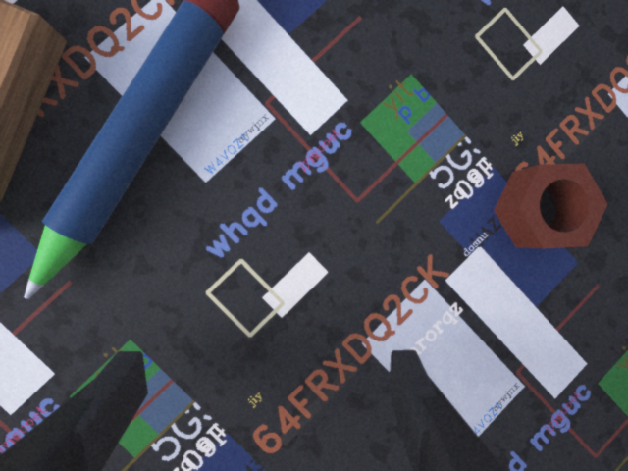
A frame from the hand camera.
For the fingertips to be even with the marker, the arm must advance 2 centimeters.
Measured from the fingertips, the nut is 14 centimeters away.
Relative to my fingers, the marker is on my left.
